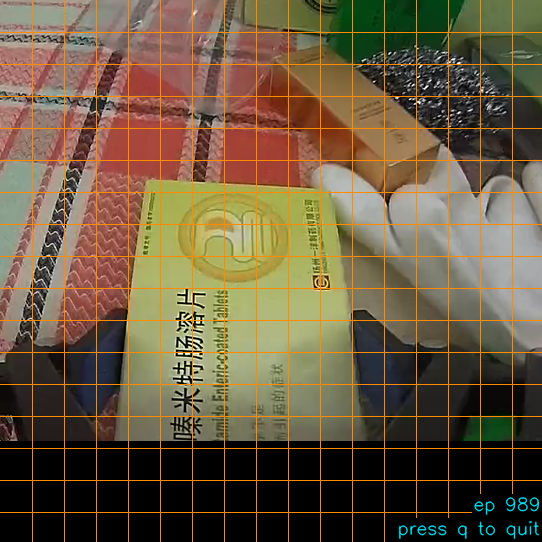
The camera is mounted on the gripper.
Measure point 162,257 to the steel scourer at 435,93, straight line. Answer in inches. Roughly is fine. Around 5 in.
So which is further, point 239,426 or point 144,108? Farther: point 144,108
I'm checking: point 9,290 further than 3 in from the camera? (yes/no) yes
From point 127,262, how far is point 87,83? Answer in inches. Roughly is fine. That's roughly 4 in.
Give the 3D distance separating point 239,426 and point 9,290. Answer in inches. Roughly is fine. Just about 4 in.
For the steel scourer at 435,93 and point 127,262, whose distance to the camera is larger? It would be the steel scourer at 435,93.
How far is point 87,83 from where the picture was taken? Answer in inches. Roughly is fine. I'd say 9 in.
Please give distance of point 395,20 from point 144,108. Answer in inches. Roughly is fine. Looks like 5 in.
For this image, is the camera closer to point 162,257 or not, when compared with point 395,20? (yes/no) yes
